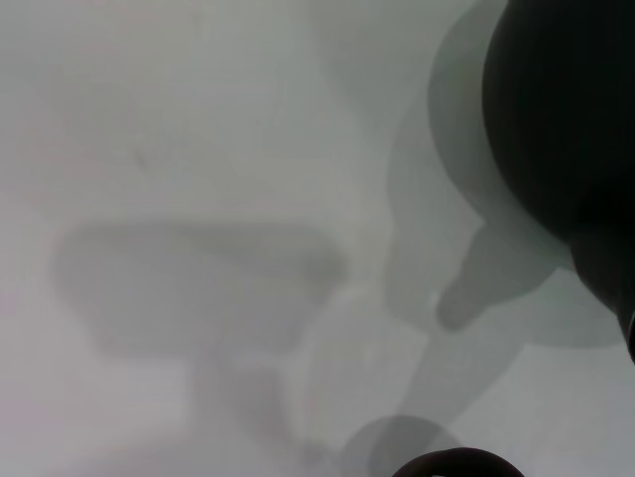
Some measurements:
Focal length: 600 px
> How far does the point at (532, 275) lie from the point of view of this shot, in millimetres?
234 mm.
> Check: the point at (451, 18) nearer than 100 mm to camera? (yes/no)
No.
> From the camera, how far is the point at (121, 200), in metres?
0.24 m.
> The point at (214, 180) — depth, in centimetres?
24 cm.
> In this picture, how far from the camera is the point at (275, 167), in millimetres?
245 mm.
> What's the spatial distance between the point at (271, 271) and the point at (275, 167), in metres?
0.04 m.
